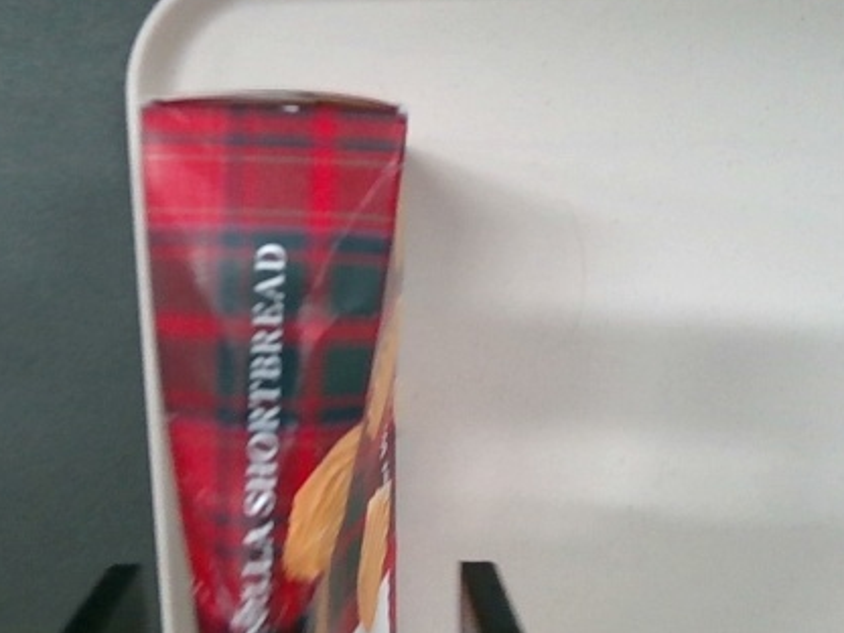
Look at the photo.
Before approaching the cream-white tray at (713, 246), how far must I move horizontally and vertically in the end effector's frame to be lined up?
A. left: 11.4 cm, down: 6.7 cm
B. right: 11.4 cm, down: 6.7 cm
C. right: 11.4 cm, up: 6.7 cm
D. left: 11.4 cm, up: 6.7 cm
C.

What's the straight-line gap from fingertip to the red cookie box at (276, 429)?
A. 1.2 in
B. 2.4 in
B.

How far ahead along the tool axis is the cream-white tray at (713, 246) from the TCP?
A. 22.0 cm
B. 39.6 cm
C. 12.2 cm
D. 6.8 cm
D.

